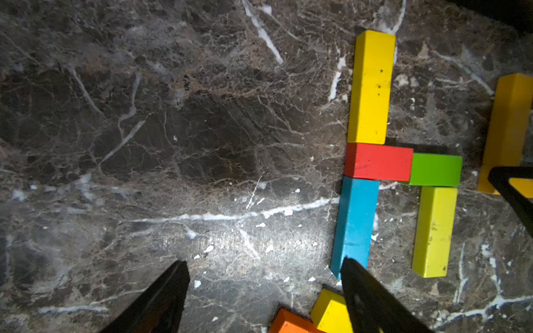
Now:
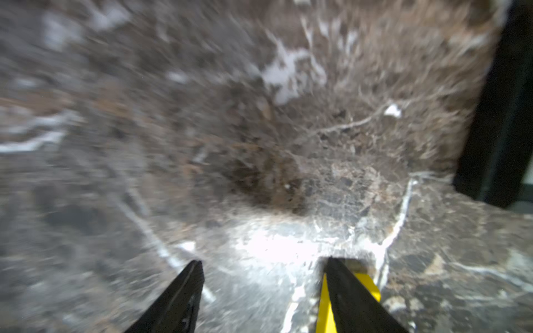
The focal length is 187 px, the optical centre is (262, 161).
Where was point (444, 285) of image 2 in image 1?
[429, 67]
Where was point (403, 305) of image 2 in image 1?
[407, 81]
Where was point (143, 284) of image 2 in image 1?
[228, 40]
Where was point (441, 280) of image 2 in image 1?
[427, 62]
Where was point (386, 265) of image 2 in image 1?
[396, 45]
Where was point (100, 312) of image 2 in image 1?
[186, 63]
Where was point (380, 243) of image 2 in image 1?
[391, 27]
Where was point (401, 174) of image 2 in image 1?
out of view
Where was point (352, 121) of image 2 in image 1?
out of view
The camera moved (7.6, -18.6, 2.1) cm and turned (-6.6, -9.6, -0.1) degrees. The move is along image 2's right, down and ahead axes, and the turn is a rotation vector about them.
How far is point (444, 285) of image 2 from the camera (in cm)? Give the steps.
Match in image 1: (429, 67)
Lens distortion: small, but non-square pixels can throw off triangulation
Depth ≈ 12.5 cm
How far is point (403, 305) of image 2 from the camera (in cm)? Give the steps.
Match in image 1: (407, 81)
Lens distortion: small, but non-square pixels can throw off triangulation
Depth ≈ 12.8 cm
